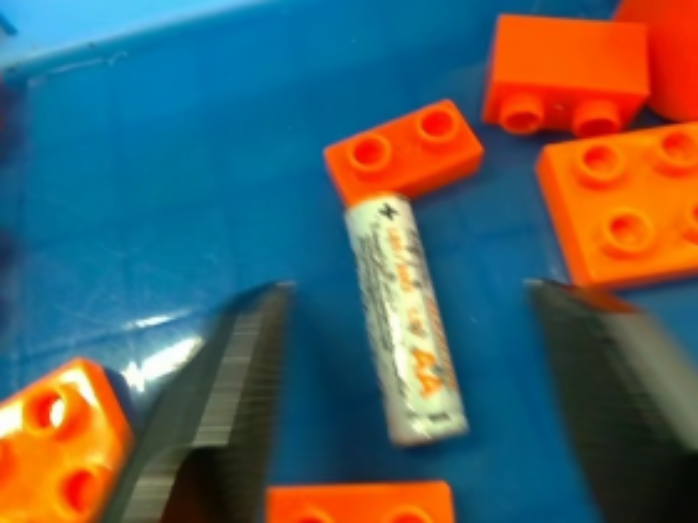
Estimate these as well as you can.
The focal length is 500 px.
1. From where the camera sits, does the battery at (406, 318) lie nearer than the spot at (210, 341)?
nope
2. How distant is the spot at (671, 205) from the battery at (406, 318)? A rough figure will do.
6 cm
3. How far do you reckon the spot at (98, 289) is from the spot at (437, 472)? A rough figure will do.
9 cm
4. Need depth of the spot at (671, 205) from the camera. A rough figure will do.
11 cm
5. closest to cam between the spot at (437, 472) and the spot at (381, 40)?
the spot at (437, 472)
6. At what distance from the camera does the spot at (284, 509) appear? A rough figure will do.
9 cm
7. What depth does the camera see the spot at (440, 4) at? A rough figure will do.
14 cm
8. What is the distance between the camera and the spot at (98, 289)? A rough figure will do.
12 cm
